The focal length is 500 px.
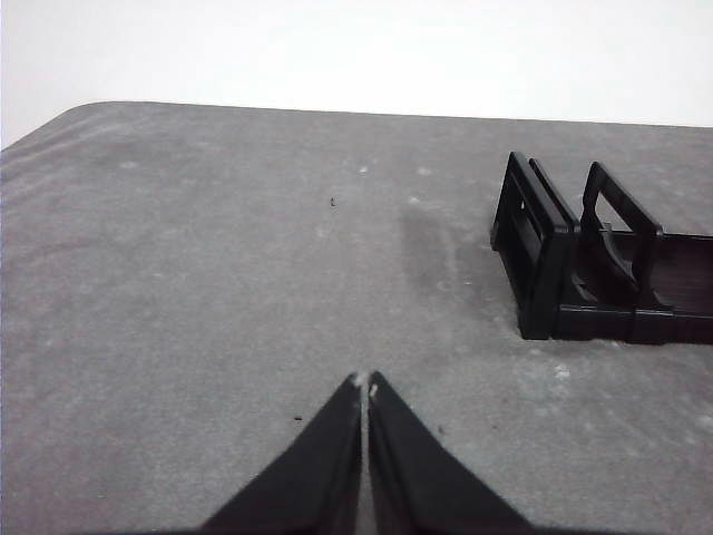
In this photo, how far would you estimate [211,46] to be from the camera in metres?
0.67

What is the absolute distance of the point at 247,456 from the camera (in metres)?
0.24

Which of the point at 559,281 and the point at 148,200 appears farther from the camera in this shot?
the point at 148,200

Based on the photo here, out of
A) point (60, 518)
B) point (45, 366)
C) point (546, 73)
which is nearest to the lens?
point (60, 518)

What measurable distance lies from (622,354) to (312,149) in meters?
0.39

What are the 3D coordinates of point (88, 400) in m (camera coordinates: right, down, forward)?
(-0.142, 0.068, 0.260)

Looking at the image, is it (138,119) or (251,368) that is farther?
(138,119)

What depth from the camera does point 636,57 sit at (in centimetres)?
66.7

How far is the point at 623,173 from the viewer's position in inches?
21.93

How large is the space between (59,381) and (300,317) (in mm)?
135

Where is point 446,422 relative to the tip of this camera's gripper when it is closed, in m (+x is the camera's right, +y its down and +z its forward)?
(0.040, 0.049, 0.135)

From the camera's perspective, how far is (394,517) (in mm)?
86

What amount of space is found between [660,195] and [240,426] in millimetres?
468

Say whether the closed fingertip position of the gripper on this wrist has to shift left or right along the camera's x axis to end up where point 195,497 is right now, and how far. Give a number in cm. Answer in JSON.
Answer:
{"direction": "left", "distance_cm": 7.4}

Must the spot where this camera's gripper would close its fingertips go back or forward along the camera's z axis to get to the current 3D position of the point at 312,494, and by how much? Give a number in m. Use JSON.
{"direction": "back", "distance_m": 0.049}

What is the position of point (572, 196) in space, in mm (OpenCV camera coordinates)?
(203, -70, 499)

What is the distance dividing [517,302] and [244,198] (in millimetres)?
261

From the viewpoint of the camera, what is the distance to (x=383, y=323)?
0.32m

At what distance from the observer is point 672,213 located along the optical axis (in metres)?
0.48

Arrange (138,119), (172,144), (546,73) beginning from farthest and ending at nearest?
(546,73)
(138,119)
(172,144)

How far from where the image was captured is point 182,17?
64.8 cm

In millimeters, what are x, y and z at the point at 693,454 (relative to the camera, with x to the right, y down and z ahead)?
(161, 92, 249)

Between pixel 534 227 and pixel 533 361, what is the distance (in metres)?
0.08

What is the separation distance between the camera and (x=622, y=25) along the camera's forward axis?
64.6 cm

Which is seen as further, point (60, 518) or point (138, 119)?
point (138, 119)

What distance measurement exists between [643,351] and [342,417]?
276 mm

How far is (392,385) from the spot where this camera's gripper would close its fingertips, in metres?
0.16
